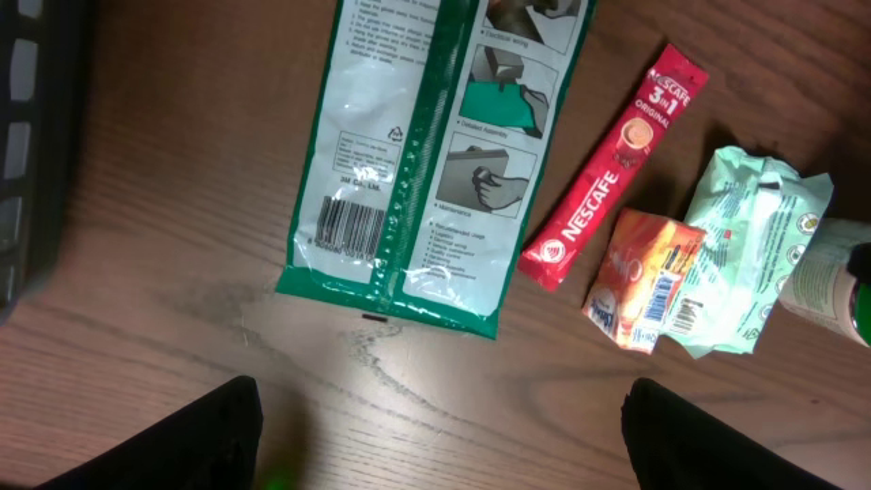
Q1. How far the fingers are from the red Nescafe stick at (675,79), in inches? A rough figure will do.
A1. 10 inches

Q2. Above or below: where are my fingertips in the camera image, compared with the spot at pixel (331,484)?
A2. above

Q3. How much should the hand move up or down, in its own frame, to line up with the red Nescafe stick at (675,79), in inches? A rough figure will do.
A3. up by 2 inches

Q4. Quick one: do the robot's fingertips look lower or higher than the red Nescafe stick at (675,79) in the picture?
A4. lower

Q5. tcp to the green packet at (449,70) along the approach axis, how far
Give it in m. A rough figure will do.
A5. 0.18 meters

